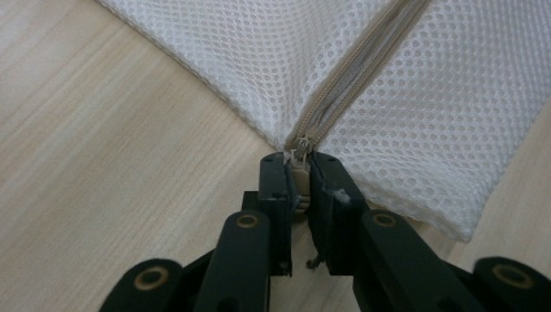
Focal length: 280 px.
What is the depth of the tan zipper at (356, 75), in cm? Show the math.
True size ≈ 1.2 cm
Edges: (341, 63), (366, 84)
Size in pixels = √((366 - 341)² + (84 - 63)²) = 33 px
Distance = focal length × true size / size in pixels = 280 × 1.2 / 33 = 10.2 cm
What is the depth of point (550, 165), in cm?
15.6
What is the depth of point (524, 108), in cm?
12.4
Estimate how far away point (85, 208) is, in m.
0.121
